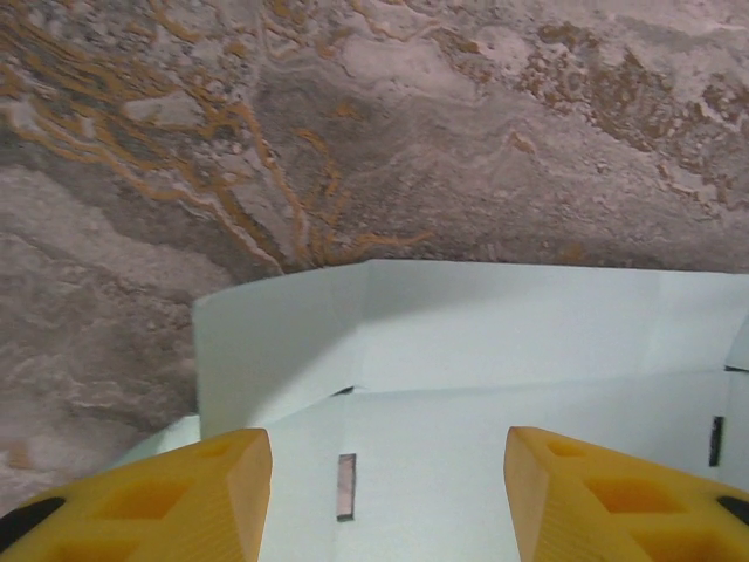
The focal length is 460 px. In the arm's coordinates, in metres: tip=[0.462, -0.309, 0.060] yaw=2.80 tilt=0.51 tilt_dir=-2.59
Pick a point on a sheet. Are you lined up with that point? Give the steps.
Sheet: pixel (526, 338)
Spot straight below the gripper: (343, 401)
Error right in the image ≈ 0.058 m
Error up in the image ≈ 0.014 m
Image right, in the arm's axes = (cos(yaw), sin(yaw)) = (cos(2.80), sin(2.80)) = (-0.942, 0.335)
Image up, in the arm's axes = (-sin(yaw), cos(yaw)) = (-0.335, -0.942)
Move = error right × image right + error up × image up = 0.058 × (-0.942, 0.335) + 0.014 × (-0.335, -0.942) = (-0.059, 0.006) m
New position = tip + move = (0.462, -0.309) + (-0.059, 0.006) = (0.403, -0.303) m
Length of the move = √((-0.059)² + 0.006²) = 0.059 m
Lined up (within 0.02 m)? 0.059 ≥ 0.02, so no
